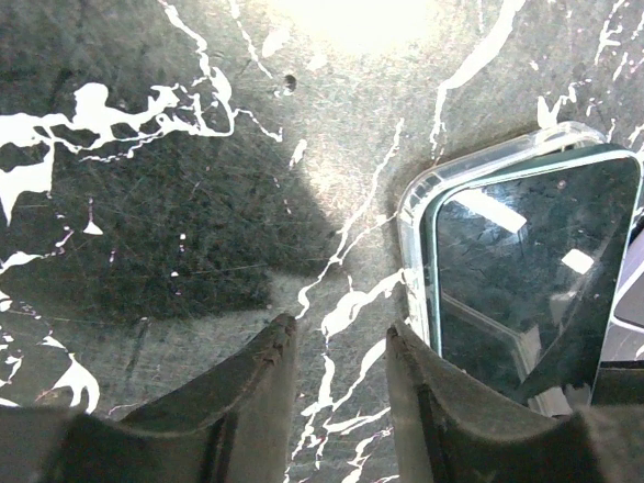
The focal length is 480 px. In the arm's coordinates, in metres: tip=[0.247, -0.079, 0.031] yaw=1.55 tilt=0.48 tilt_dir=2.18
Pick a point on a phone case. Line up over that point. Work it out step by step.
Phone case: pixel (414, 218)
Going straight down, the gripper lands at: (321, 295)
Gap right in the image: about 0.028 m
Gap up in the image: about 0.028 m
Image right, in the arm's axes = (cos(yaw), sin(yaw)) = (cos(1.55), sin(1.55)) = (0.021, 1.000)
Image up, in the arm's axes = (-sin(yaw), cos(yaw)) = (-1.000, 0.021)
Move = gap right * image right + gap up * image up = 0.028 * (0.021, 1.000) + 0.028 * (-1.000, 0.021) = (-0.027, 0.029) m
Goal = tip + move = (0.247, -0.079) + (-0.027, 0.029) = (0.220, -0.050) m
Length of the move = sqrt((-0.027)^2 + 0.029^2) = 0.040 m
Lined up already (within 0.02 m)? 0.040 >= 0.02, so no
